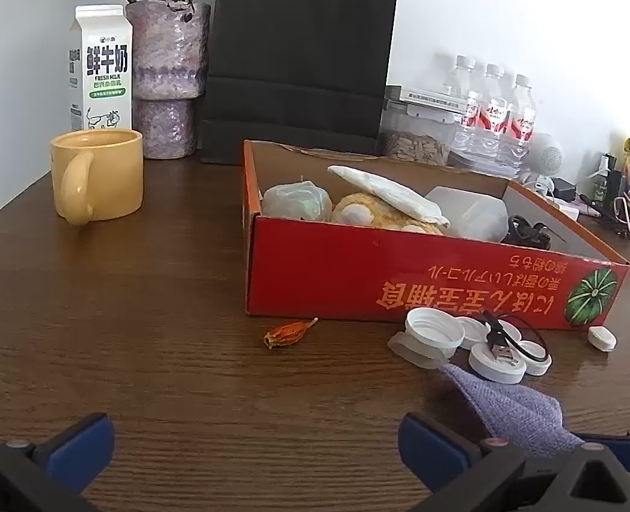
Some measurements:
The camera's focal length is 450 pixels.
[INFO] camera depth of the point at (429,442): 10.8 cm.
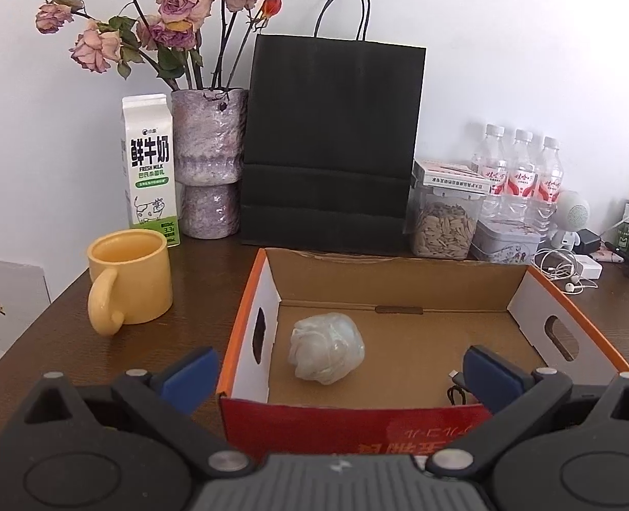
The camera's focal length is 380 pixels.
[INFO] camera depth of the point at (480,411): 21.6 cm.
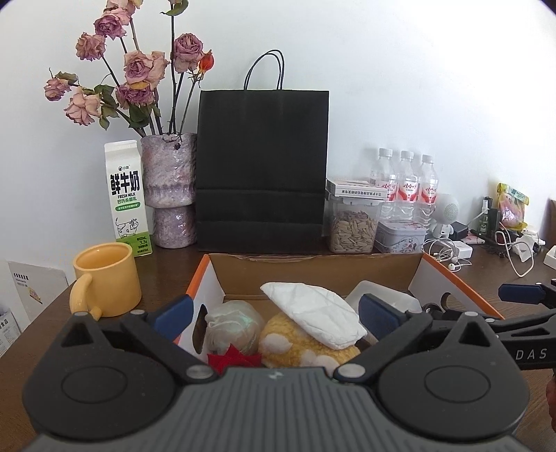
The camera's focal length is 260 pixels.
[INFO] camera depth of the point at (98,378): 4.6 cm.
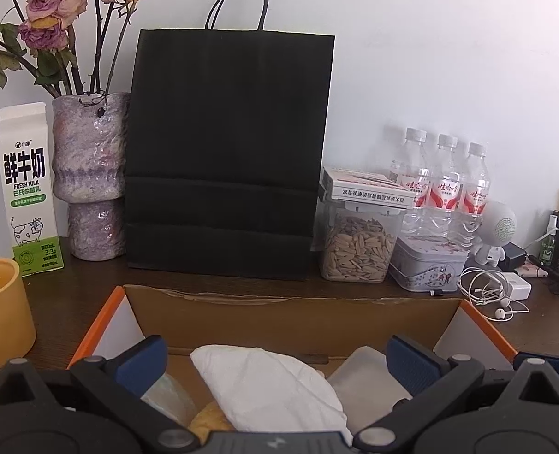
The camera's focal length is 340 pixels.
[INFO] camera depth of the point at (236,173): 42.6 cm.
